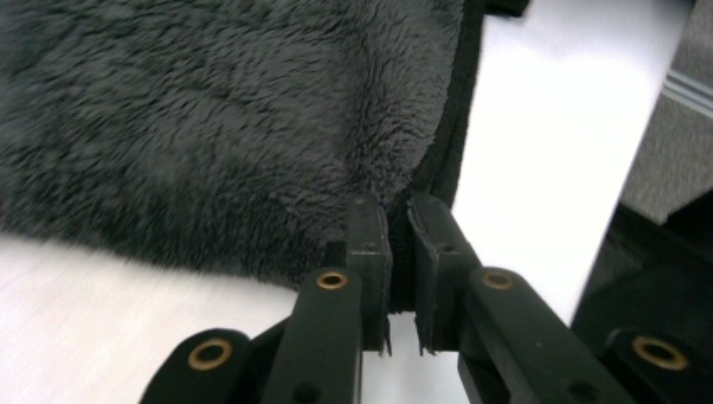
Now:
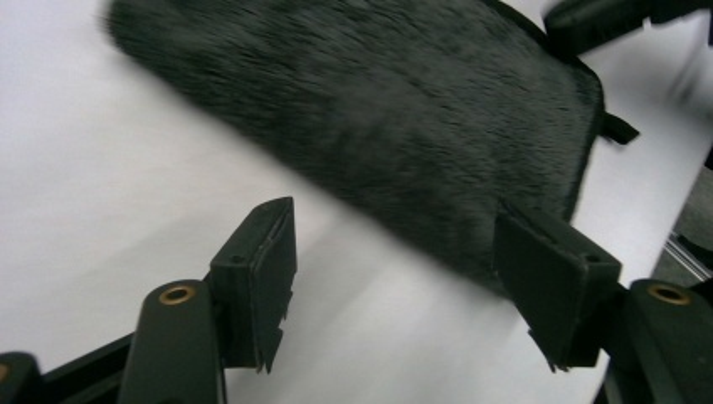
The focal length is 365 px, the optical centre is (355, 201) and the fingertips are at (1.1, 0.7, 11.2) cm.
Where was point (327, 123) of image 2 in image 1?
[128, 203]
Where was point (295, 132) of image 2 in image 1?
[98, 235]
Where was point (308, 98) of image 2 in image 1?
[95, 180]
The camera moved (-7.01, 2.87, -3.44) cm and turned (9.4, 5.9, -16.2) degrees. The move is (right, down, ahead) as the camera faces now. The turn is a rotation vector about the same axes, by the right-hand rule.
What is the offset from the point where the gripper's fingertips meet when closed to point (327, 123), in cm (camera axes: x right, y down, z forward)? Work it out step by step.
Same point in image 1: (128, 203)
Lens distortion: small
Without the rotation = (128, 203) rotated by (-9.4, -5.9, 16.2) degrees = (73, 191)
Disparity in x = 73 - 327 = -254 px
Pixels from centre = 73 - 355 = -282 px
Depth = (focal length × move right - pixels from centre × move ahead) / disparity = (365 × (-7.01) - (-282) × (-3.44)) / (-254) = (-2558.65 - 970.08) / (-254) = -3528.73 / (-254) = 13.9 cm
Right of the camera = (x - centre x) × depth / focal length = (327 - 355) × 13.9 / 365 = -1.1 cm
Down from the camera = (y - centre y) × depth / focal length = (123 - 201) × 13.9 / 365 = -3.0 cm
From the fingertips = (right, down, depth) - fingertips = (-1.1, -3.0, 13.9) - (1.1, 0.7, 11.2) = (-2.2, -3.7, 2.7) cm
Would closing now pinch that exact spot? no
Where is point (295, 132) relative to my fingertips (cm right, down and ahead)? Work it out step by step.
Same point in image 1: (98, 235)
Lens distortion: small
Without the rotation = (98, 235) rotated by (-9.4, -5.9, 16.2) degrees = (26, 214)
Disparity in x = 26 - 295 = -269 px
Pixels from centre = 26 - 355 = -329 px
Depth = (focal length × move right - pixels from centre × move ahead) / disparity = (365 × (-7.01) - (-329) × (-3.44)) / (-269) = (-2558.65 - 1131.76) / (-269) = -3690.41 / (-269) = 13.7 cm
Right of the camera = (x - centre x) × depth / focal length = (295 - 355) × 13.7 / 365 = -2.3 cm
Down from the camera = (y - centre y) × depth / focal length = (132 - 201) × 13.7 / 365 = -2.6 cm
From the fingertips = (right, down, depth) - fingertips = (-2.3, -2.6, 13.7) - (1.1, 0.7, 11.2) = (-3.4, -3.3, 2.5) cm
Would closing now pinch that exact spot? no
